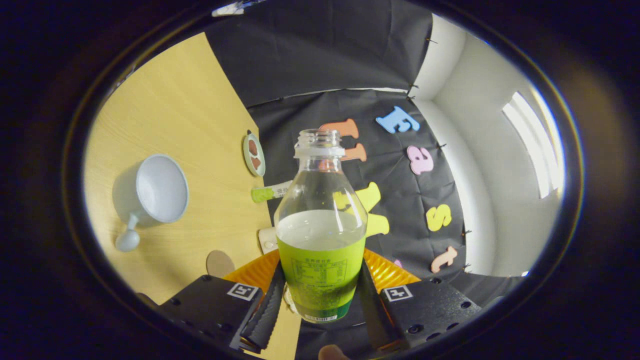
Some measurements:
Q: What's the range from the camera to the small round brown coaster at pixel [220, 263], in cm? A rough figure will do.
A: 28cm
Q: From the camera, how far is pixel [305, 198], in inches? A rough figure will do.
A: 4in
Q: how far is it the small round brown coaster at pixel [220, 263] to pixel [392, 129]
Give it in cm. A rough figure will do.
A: 125cm
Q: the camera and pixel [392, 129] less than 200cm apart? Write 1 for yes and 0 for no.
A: 1
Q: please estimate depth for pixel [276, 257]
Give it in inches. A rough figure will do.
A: 5in
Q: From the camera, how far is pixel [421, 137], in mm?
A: 1060mm
